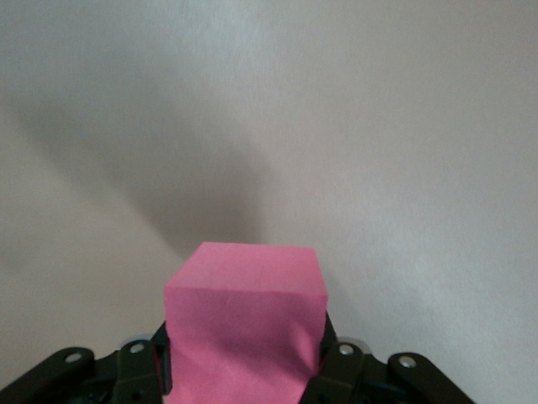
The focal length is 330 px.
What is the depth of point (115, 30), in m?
0.22
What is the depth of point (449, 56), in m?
0.22
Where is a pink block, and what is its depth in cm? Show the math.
Pixel: (245, 305)
Endpoints: (166, 323), (324, 323)
Size in the image = 324 - 166 = 158 px
Physical size ≈ 5.7 cm
Distance = focal length × physical size / size in the image = 330 × 5.7 / 158 = 11.9 cm
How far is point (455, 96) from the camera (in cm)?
22.5
